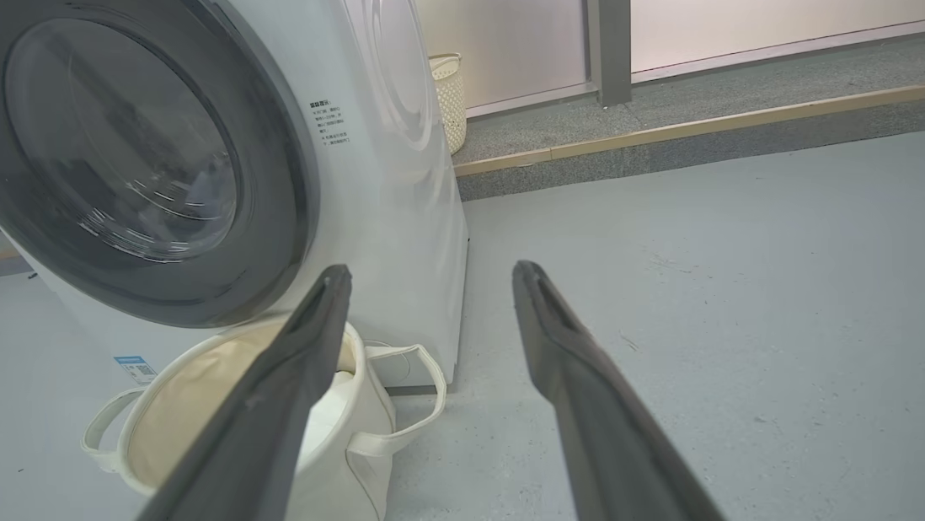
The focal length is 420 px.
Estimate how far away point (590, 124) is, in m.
1.209
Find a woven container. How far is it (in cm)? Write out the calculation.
Location: (443, 62)
Edge pixels: (444, 54), (458, 150)
Size in pixels = √((458 − 444)² + (150 − 54)²) = 97 px
Real size ≈ 27.2 cm
Depth = focal length × real size ÷ size in pixels = 420 × 27.2 ÷ 97 = 117.8 cm
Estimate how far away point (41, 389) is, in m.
0.998
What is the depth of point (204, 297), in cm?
56.2
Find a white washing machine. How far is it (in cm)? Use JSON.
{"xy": [166, 89], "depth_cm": 45.8}
